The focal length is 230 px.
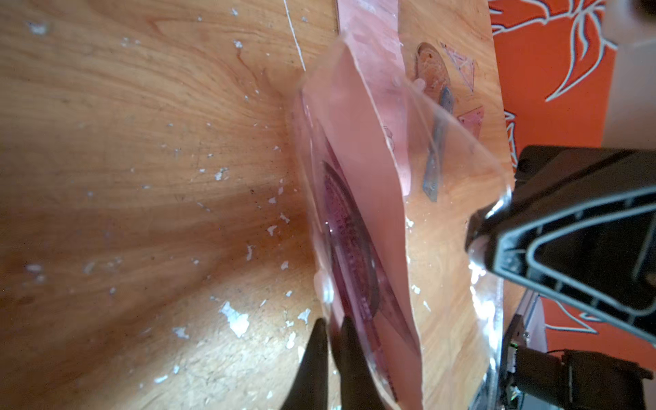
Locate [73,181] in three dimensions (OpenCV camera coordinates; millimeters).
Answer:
(-102, -6, 91)

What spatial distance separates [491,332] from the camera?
1.174 feet

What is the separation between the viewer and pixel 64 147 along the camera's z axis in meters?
0.090

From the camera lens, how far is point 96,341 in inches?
3.58

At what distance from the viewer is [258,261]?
0.135 m

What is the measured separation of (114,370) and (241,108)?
12.8 cm

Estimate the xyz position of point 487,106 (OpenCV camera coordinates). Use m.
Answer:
(0.304, -0.167, 0.447)

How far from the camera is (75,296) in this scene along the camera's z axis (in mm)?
88

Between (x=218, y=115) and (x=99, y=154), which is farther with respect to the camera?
(x=218, y=115)

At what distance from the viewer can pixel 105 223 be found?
0.313ft

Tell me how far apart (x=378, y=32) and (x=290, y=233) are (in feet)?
0.660

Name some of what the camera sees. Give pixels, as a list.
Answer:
- clear triangular set square (461, 67)
- purple-tinted plastic protractor (351, 255)

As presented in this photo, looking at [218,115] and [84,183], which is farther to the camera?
[218,115]

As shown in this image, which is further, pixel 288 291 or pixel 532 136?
pixel 532 136

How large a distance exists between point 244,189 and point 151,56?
0.238 feet

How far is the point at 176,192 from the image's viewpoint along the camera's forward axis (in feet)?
0.368

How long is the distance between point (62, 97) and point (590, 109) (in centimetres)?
78.5

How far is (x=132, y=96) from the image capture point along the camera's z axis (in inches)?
4.10
